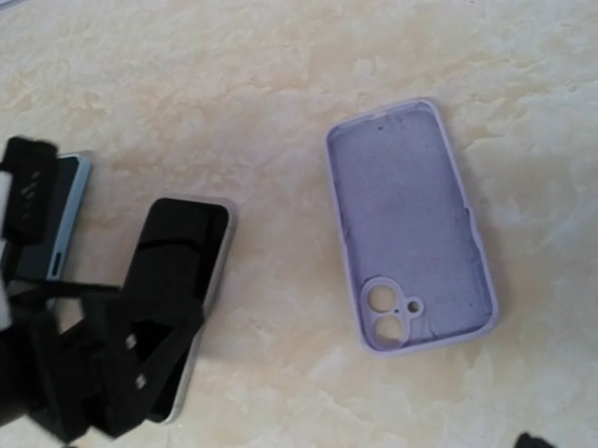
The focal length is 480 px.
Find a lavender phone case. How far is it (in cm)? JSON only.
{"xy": [409, 237], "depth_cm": 27.0}
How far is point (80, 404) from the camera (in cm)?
20.0
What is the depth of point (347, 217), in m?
0.289
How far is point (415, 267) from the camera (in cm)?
26.3
